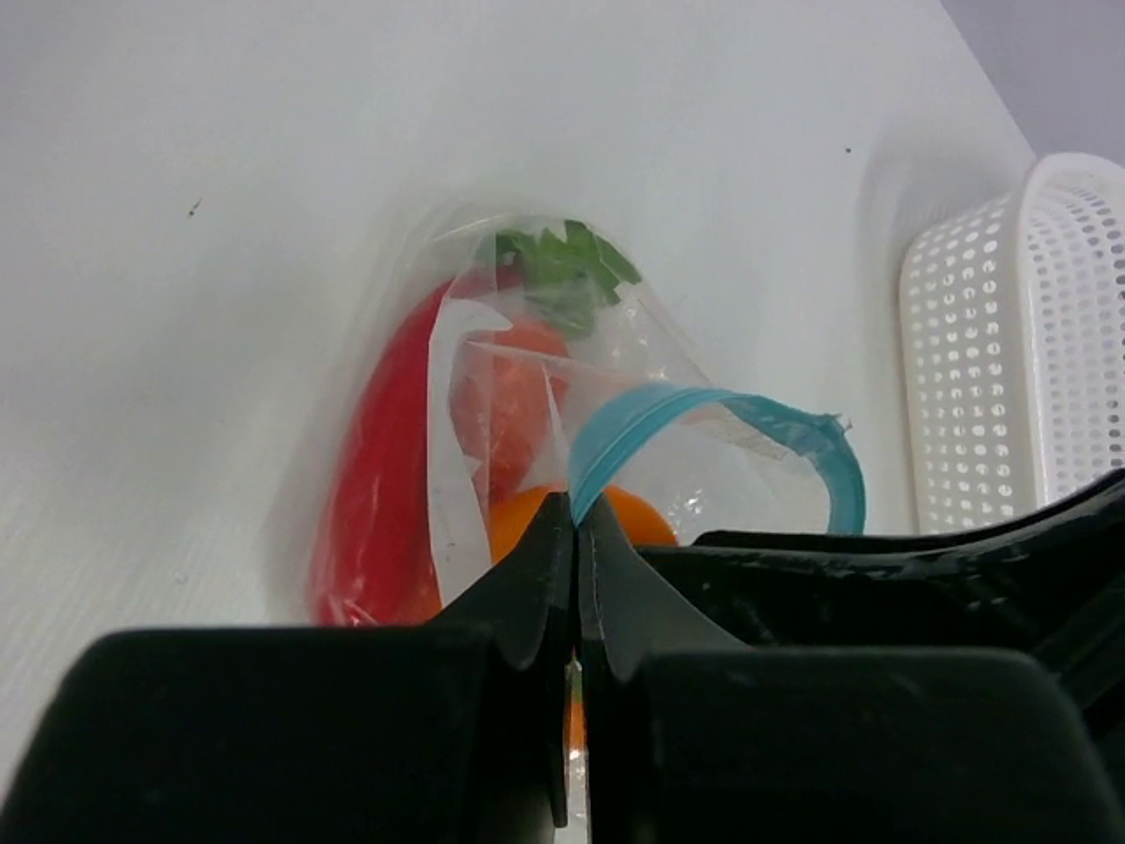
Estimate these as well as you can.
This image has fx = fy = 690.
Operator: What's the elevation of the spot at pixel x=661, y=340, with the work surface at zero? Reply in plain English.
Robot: It's 0 millimeters up.
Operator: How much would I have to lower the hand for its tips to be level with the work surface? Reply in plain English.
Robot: The drop is 121 millimeters.
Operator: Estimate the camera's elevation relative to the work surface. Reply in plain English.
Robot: It's 244 millimeters up.
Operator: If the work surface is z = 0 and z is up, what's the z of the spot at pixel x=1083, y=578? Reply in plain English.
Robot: Its height is 199 millimeters.
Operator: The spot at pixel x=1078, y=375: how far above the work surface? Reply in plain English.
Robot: Its height is 33 millimeters.
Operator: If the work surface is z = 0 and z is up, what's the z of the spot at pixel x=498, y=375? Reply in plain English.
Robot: It's 18 millimeters up.
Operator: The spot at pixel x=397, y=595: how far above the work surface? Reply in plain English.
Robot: Its height is 17 millimeters.
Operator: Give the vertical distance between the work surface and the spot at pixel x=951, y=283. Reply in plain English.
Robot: It's 42 millimeters up.
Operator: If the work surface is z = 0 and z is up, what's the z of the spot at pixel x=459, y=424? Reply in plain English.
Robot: It's 20 millimeters up.
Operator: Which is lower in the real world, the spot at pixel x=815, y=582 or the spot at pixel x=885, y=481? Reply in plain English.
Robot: The spot at pixel x=885, y=481 is lower.
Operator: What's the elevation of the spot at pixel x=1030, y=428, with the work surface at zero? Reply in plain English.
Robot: It's 84 millimeters up.
